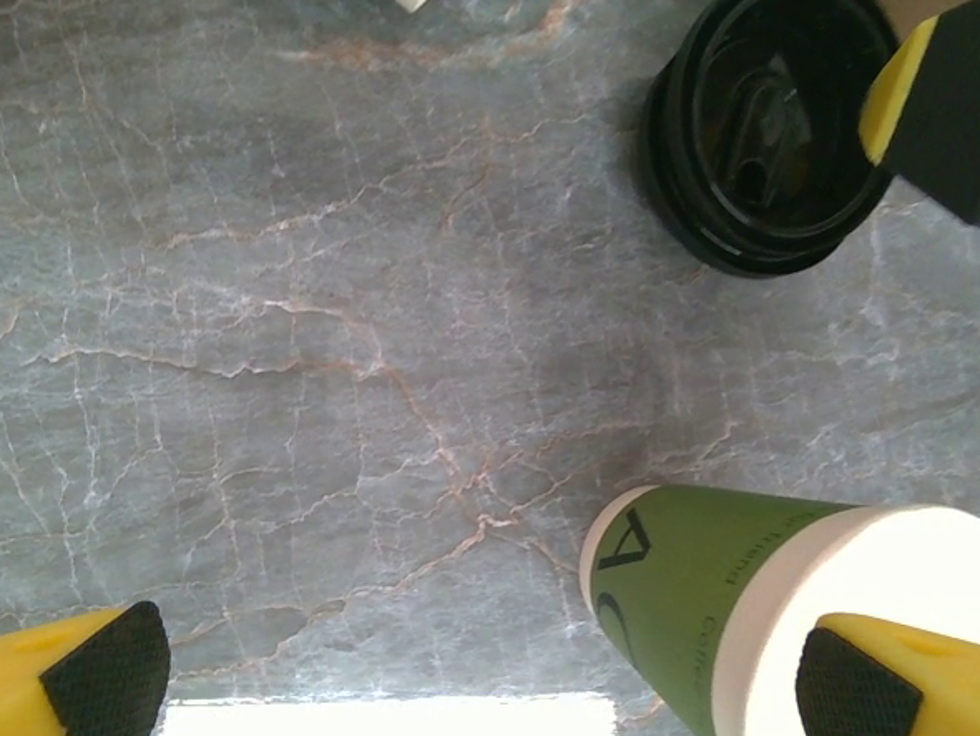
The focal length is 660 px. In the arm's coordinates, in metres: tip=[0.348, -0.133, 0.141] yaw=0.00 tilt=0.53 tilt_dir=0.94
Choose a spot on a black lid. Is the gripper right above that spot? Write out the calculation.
Black lid: pixel (758, 175)
Going straight down, the gripper lands at: (356, 494)
Error right in the picture ≈ 0.138 m
Error up in the picture ≈ 0.107 m
Picture right, in the arm's axes = (cos(yaw), sin(yaw)) = (cos(0.00), sin(0.00)) = (1.000, 0.000)
Picture up, in the arm's axes = (-sin(yaw), cos(yaw)) = (0.000, 1.000)
Move = error right × picture right + error up × picture up = 0.138 × (1.000, 0.000) + 0.107 × (0.000, 1.000) = (0.138, 0.107) m
Target = tip + move = (0.348, -0.133) + (0.138, 0.107) = (0.486, -0.026) m
Distance to move = √(0.138² + 0.107²) = 0.175 m
Lined up (within 0.02 m)? 0.175 ≥ 0.02, so no
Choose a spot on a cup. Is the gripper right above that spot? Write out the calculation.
Cup: pixel (706, 582)
Going straight down, the gripper lands at: (356, 494)
Error right in the picture ≈ 0.074 m
Error up in the picture ≈ -0.013 m
Picture right, in the arm's axes = (cos(yaw), sin(yaw)) = (cos(0.00), sin(0.00)) = (1.000, 0.000)
Picture up, in the arm's axes = (-sin(yaw), cos(yaw)) = (0.000, 1.000)
Move = error right × picture right + error up × picture up = 0.074 × (1.000, 0.000) + (-0.013) × (0.000, 1.000) = (0.074, -0.013) m
Target = tip + move = (0.348, -0.133) + (0.074, -0.013) = (0.422, -0.146) m
Distance to move = √(0.074² + (-0.013)²) = 0.075 m
Lined up (within 0.02 m)? 0.075 ≥ 0.02, so no
